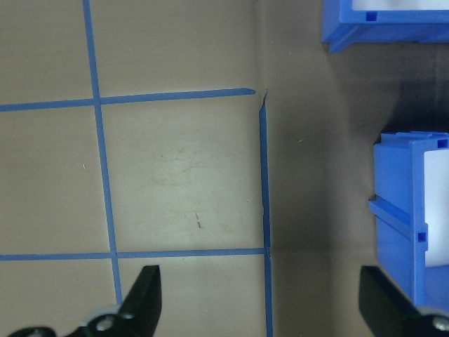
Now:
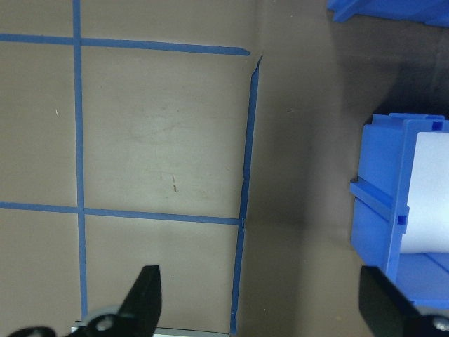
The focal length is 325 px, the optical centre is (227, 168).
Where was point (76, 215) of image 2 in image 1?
[109, 259]
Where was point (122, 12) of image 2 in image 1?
[134, 71]
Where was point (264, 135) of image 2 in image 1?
[278, 166]
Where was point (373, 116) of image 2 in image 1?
[381, 135]
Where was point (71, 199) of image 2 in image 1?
[103, 245]
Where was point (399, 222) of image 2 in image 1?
[420, 240]
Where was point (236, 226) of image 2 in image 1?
[262, 255]
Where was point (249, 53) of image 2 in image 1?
[254, 92]
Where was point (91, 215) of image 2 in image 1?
[124, 258]
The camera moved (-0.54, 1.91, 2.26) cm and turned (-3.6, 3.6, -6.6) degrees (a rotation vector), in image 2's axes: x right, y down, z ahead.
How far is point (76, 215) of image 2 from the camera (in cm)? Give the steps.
Match in image 1: (109, 259)
Lens distortion: small
With the camera's turn undone = (109, 259) rotated by (3.6, -3.6, 6.6) degrees = (79, 224)
Parallax in y = 224 - 215 = 9 px, too small to triangulate
Depth ≈ 48.5 cm
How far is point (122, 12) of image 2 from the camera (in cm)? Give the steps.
Match in image 1: (134, 71)
Lens distortion: small
With the camera's turn undone = (134, 71) rotated by (3.6, -3.6, 6.6) degrees = (123, 34)
Parallax in y = 34 - 12 = 22 px
Pixels from centre = 34 - 168 = -134 px
Depth = (focal length × move down - pixels from centre × move ahead) / parallax = (325 × 1.91 - (-134) × 2.26) / 22 = (620.75 - (-302.84)) / 22 = 923.59 / 22 = 42.0 cm
